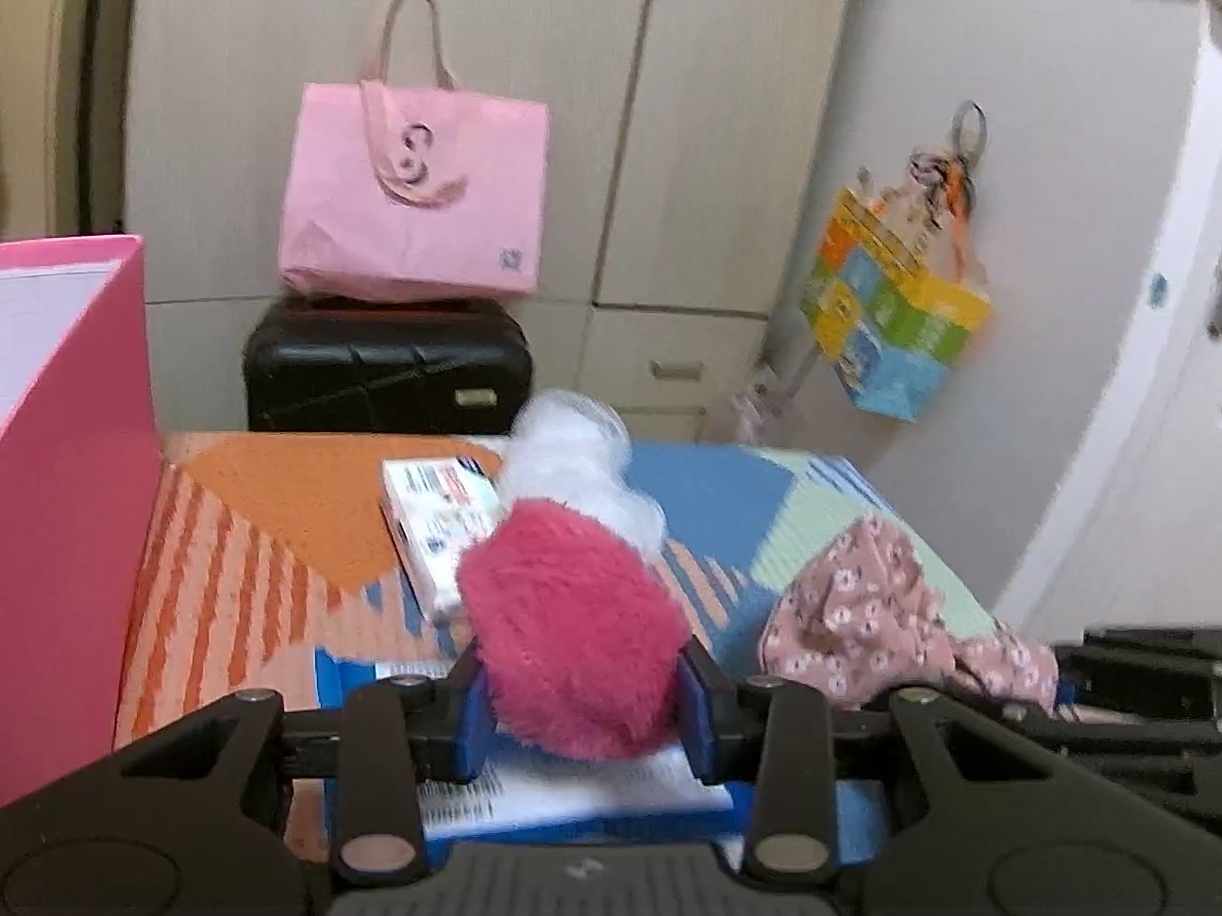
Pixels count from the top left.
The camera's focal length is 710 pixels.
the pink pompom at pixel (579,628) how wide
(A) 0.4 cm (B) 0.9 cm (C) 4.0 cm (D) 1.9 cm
(C) 4.0 cm
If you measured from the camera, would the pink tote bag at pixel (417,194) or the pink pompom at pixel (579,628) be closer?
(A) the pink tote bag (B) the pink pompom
(B) the pink pompom
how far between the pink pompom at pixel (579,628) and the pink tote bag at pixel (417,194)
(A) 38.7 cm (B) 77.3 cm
(B) 77.3 cm
